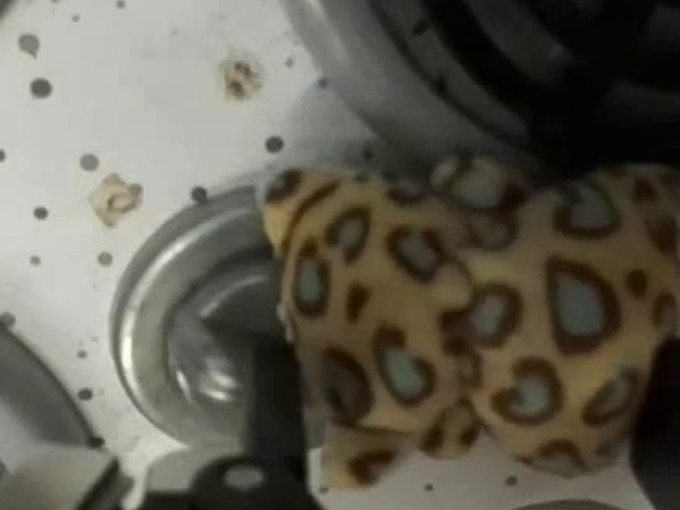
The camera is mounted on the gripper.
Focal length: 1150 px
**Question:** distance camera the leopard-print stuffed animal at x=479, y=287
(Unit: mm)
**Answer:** Its depth is about 152 millimetres.

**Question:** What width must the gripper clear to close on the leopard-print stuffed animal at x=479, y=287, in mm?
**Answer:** 54 millimetres

